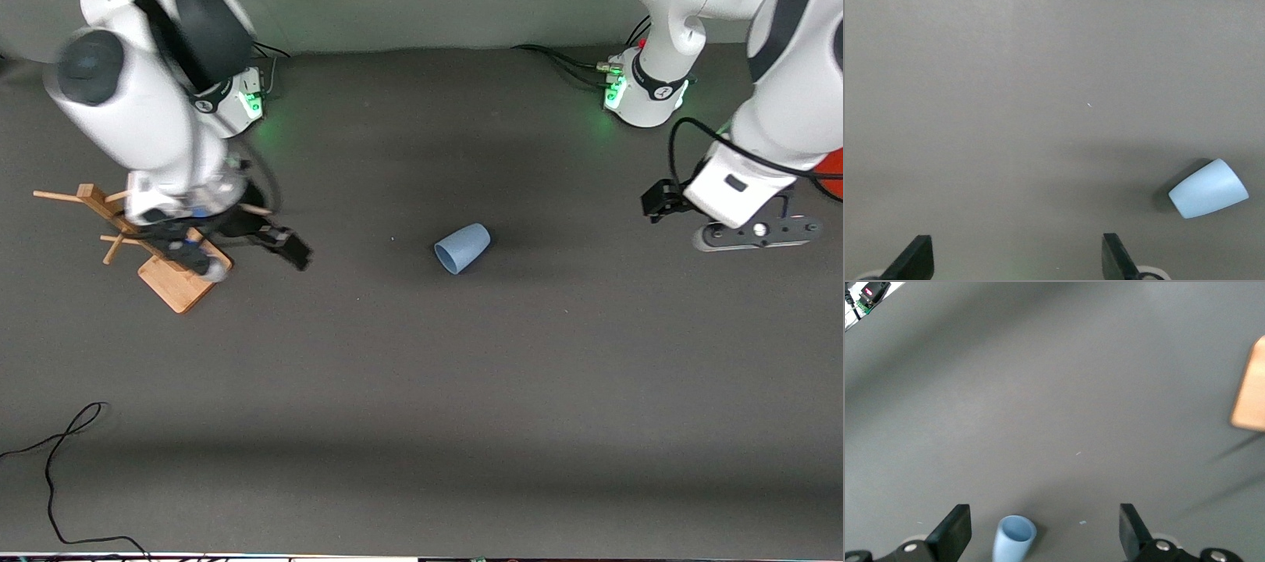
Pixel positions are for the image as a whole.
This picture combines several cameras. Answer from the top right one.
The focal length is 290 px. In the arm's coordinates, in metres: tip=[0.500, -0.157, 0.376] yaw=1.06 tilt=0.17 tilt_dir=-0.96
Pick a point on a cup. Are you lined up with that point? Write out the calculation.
Cup: at (1209, 188)
Going straight down, the gripper lands at: (1045, 128)
Offset right in the image ≈ 0.278 m
Offset up in the image ≈ -0.097 m
Image right, in the arm's axes = (cos(yaw), sin(yaw)) = (cos(1.06), sin(1.06)) = (0.489, 0.872)
Image up, in the arm's axes = (-sin(yaw), cos(yaw)) = (-0.872, 0.489)
Move = offset right × image right + offset up × image up = 0.278 × (0.489, 0.872) + (-0.097) × (-0.872, 0.489) = (0.221, 0.195) m
New position = tip + move = (0.500, -0.157) + (0.221, 0.195) = (0.721, 0.038) m
Length of the move = √(0.221² + 0.195²) = 0.295 m
Lined up (within 0.02 m)? 0.295 ≥ 0.02, so no
